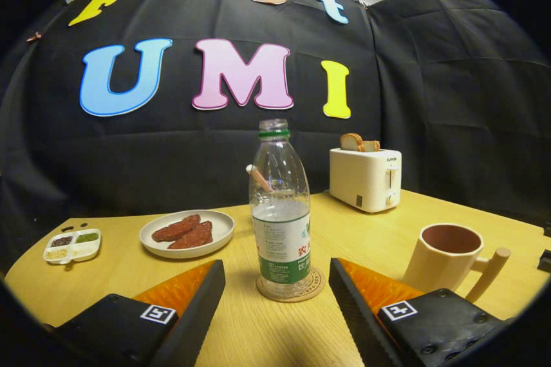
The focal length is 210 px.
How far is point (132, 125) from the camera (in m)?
0.46
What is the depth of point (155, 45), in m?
0.44
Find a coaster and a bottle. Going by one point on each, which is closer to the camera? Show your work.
Coaster: at (317, 286), depth ≈ 23.1 cm
Bottle: at (281, 213), depth ≈ 19.1 cm
Comparison: 19.1 < 23.1
Answer: bottle
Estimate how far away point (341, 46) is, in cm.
78.3
